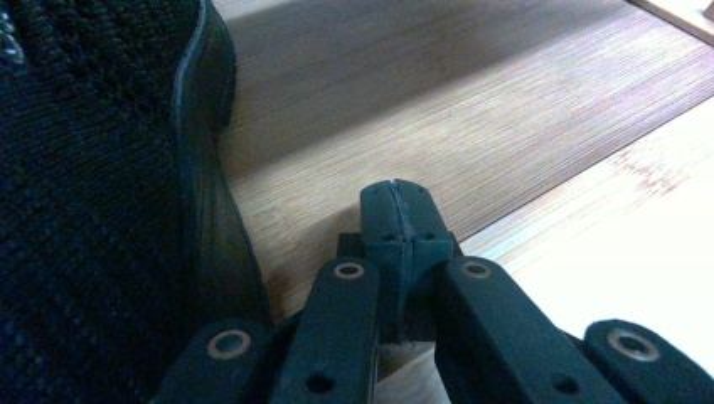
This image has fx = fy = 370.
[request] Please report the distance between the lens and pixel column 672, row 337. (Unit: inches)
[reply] 3.8 inches
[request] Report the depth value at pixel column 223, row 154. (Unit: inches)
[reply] 5.4 inches
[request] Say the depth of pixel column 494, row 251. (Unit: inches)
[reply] 4.4 inches
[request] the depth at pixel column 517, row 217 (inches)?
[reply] 4.6 inches
